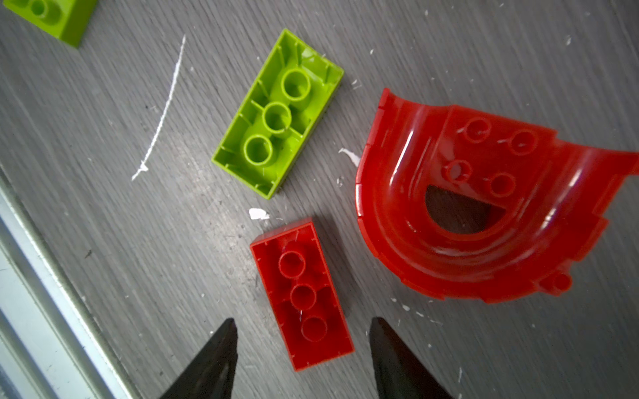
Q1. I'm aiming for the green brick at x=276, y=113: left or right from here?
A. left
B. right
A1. A.

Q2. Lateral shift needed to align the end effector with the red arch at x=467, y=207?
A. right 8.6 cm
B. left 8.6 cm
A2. A.

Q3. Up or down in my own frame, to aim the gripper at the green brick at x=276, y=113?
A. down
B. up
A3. B.

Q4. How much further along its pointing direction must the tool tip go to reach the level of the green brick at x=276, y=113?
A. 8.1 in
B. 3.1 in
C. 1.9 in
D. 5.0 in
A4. C.

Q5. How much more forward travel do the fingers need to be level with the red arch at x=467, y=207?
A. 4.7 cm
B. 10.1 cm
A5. A.

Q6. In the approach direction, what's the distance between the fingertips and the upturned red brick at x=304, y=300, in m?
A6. 0.014 m

